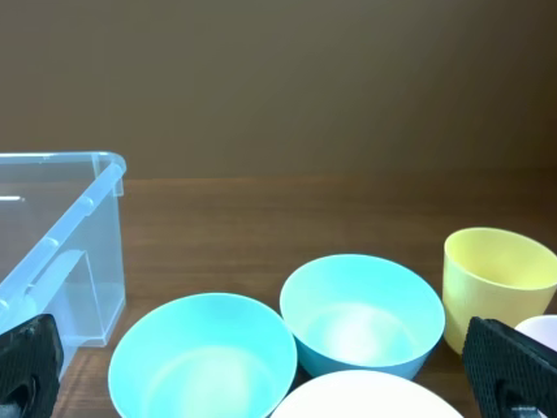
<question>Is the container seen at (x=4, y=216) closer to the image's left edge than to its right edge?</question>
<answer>yes</answer>
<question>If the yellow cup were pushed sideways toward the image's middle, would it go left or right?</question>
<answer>left</answer>
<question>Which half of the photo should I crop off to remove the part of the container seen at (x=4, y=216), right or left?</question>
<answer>left</answer>
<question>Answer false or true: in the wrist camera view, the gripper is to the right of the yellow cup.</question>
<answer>false</answer>
